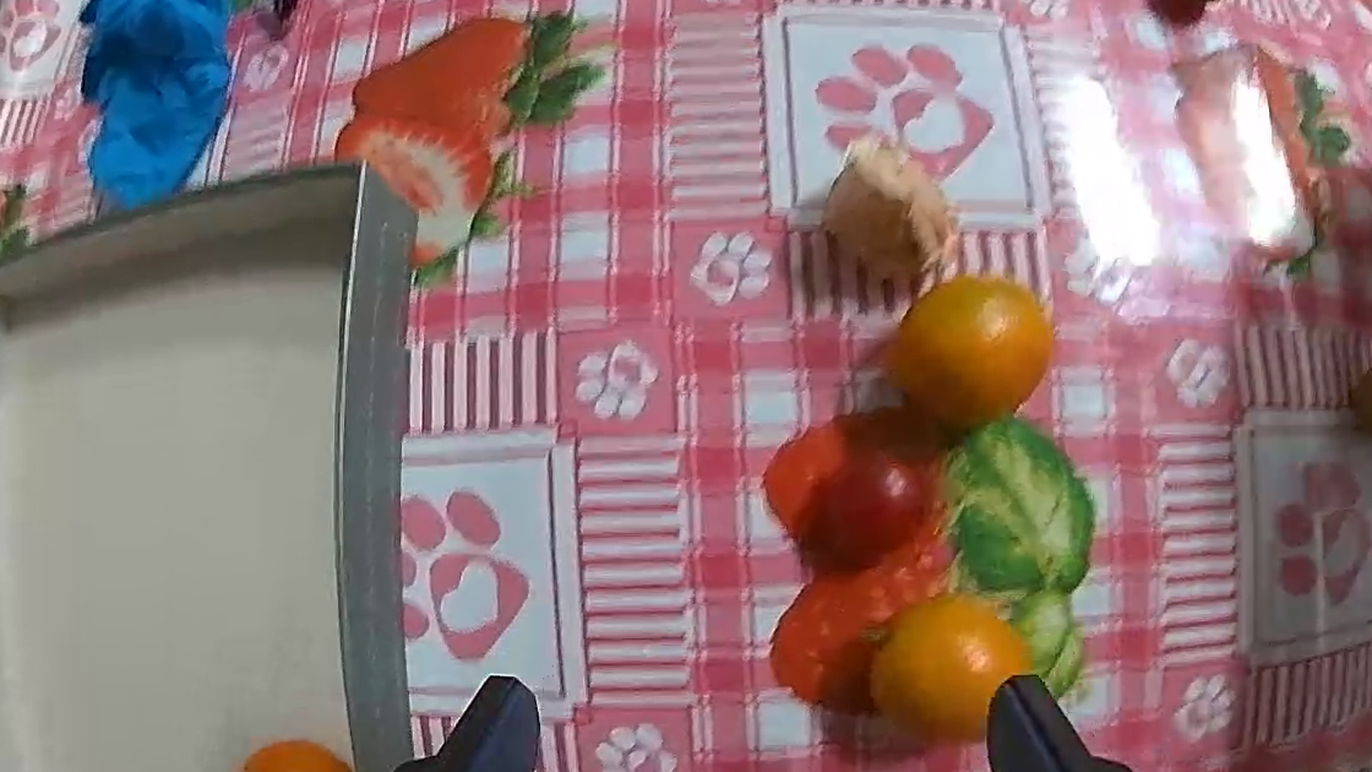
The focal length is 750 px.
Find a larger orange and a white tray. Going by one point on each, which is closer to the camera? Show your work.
Larger orange: at (973, 346), depth ~ 15.3 cm
White tray: at (169, 391), depth ~ 17.8 cm
Depths: 15.3 < 17.8
Closer: larger orange
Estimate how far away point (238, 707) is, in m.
0.176
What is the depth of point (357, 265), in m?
0.146
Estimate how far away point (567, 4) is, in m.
0.181
